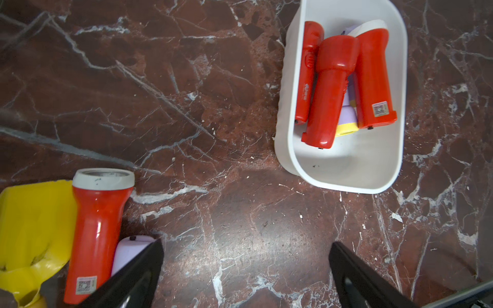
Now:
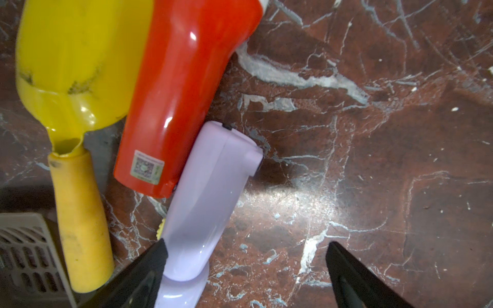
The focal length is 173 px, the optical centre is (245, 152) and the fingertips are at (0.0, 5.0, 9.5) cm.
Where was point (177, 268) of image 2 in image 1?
out of view
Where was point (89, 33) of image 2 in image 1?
[41, 227]
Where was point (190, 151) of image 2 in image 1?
[113, 261]
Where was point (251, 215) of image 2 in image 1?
[171, 281]
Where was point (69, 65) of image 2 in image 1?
[30, 249]
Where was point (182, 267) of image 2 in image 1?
out of view
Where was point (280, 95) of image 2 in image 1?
[161, 206]
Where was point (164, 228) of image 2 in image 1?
out of view
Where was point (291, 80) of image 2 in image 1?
[165, 197]
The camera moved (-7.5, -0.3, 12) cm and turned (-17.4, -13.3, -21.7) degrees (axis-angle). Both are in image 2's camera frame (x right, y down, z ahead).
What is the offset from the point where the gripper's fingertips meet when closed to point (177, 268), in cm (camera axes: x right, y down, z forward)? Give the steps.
Same point in image 1: out of view, so can't triangulate
Estimated depth ≈ 10.0 cm
Right of the camera ≈ -4.0 cm
Down from the camera ≈ 6.2 cm
From the fingertips = (right, down, depth) - fingertips = (-4.0, 6.2, 10.0) - (0.0, 5.0, 9.5) = (-4.0, 1.2, 0.5) cm
Is that point where the fingertips would close? maybe
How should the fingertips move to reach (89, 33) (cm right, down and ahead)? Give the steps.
Same point in image 1: (41, 227)
Lens distortion: small, but non-square pixels can throw off triangulation
Estimated depth ≈ 8.3 cm
Right of the camera ≈ -7.6 cm
Down from the camera ≈ -5.4 cm
From the fingertips = (right, down, depth) - fingertips = (-7.6, -5.4, 8.3) - (0.0, 5.0, 9.5) = (-7.6, -10.4, -1.2) cm
Is that point where the fingertips would close? no
